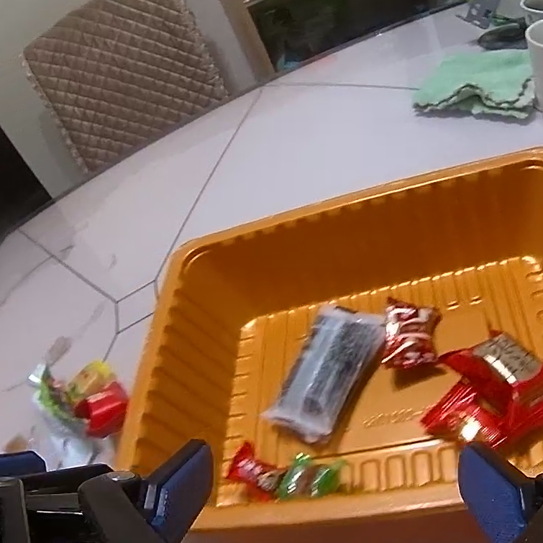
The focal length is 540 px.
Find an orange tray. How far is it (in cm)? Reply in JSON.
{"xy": [503, 244], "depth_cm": 34.6}
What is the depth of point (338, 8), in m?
1.39
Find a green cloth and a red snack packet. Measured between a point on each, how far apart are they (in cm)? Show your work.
Green cloth: pixel (487, 81), depth ≈ 46.9 cm
Red snack packet: pixel (411, 325), depth ≈ 32.0 cm
Difference in the image plane ≈ 25.4 cm
Depth difference = 46.9 - 32.0 = 14.9 cm
Distance = sqrt(difference in the image plane^2 + depth difference^2) = sqrt(25.4^2 + 14.9^2) = 29.4 cm
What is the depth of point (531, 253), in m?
0.34
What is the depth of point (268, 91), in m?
0.70
